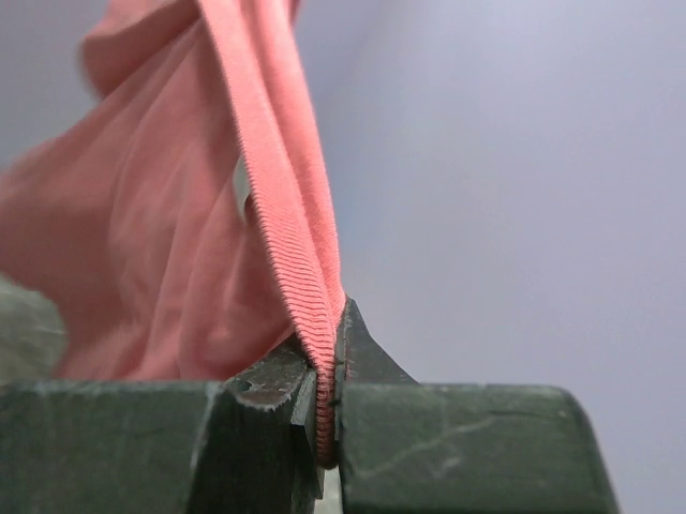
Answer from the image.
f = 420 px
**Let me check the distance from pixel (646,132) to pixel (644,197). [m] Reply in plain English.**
About 0.094 metres apart.

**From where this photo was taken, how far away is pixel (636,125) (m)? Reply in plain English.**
About 0.606 metres from the camera.

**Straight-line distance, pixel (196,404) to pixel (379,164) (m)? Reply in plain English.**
They're about 0.933 metres apart.

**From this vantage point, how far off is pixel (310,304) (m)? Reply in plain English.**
I'd estimate 0.110 metres.

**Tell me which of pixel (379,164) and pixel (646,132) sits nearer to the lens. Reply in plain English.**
Pixel (646,132), by the look of it.

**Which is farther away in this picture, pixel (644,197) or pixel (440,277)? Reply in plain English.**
That would be pixel (440,277).

